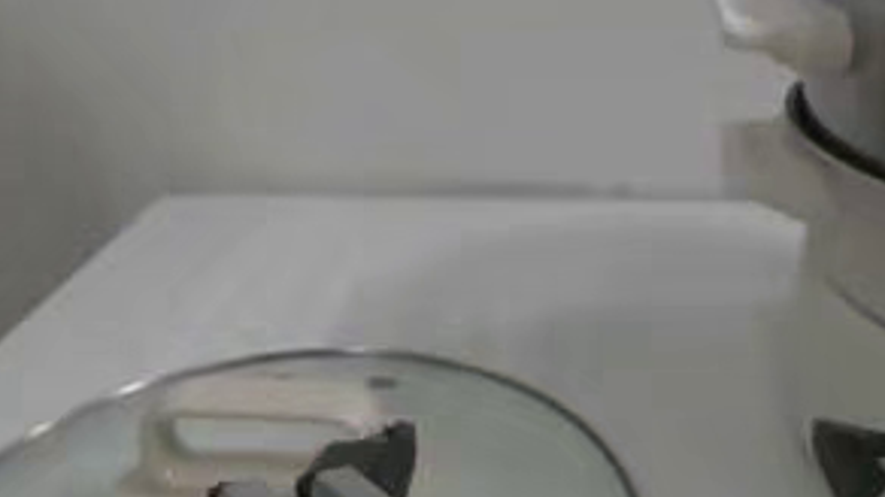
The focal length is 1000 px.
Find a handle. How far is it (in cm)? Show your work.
Position in the image: (783, 25)
Edges: (722, 27), (850, 27)
Apparent size = 850 − 722 = 128 px
True size ≈ 4.6 cm
Distance from the camera = focal length × true size / apparent size = 1000 × 4.6 / 128 = 35.9 cm
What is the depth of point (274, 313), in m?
0.559
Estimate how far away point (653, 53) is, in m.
0.693
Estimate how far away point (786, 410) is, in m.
0.476
